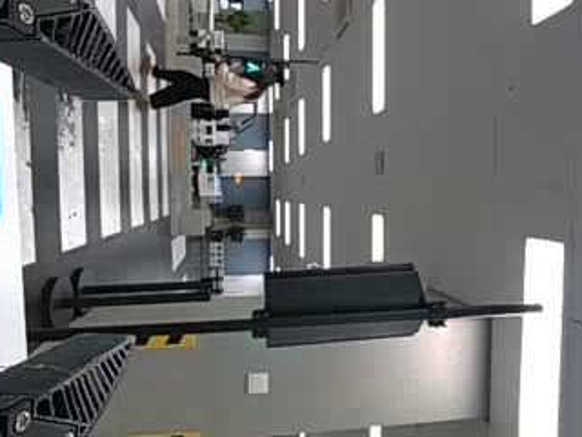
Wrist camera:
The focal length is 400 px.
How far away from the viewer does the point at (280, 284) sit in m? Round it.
Somewhere near 1.7 meters.
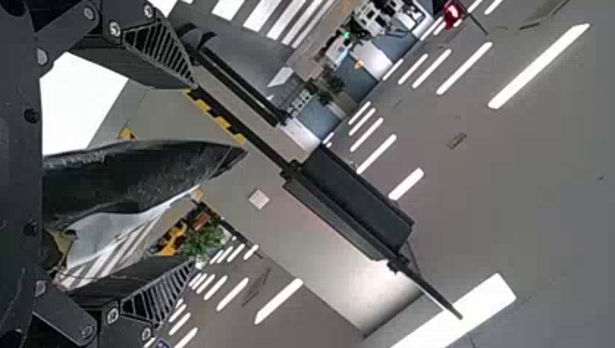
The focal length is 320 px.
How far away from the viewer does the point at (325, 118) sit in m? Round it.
Somewhere near 12.5 meters.
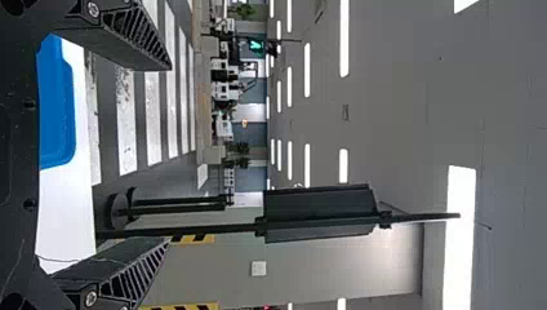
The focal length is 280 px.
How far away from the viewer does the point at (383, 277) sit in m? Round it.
Somewhere near 2.5 meters.
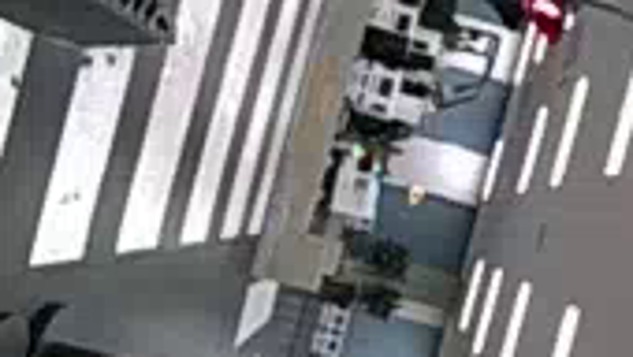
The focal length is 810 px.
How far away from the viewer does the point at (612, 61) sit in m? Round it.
Somewhere near 7.4 meters.
